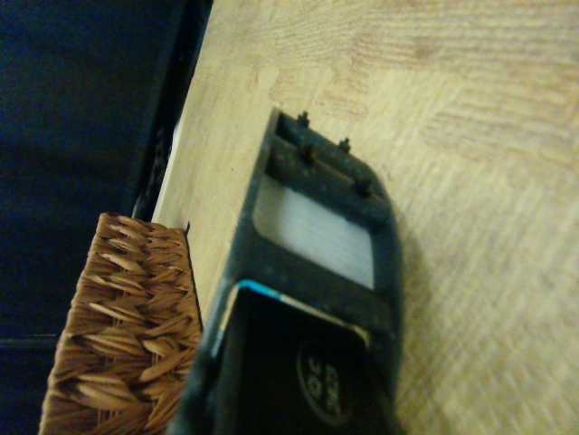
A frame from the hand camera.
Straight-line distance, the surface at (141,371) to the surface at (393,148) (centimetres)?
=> 16
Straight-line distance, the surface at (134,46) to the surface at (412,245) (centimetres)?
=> 60
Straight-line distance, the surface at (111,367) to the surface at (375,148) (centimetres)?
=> 16
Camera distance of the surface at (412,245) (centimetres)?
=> 7
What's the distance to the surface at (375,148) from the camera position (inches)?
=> 4
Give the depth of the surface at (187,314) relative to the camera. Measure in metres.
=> 0.19
